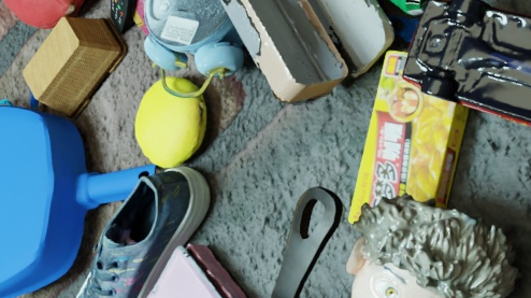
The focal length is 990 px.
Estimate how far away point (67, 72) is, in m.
1.086
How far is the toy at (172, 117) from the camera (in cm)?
100.9
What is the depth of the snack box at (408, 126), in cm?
82.2
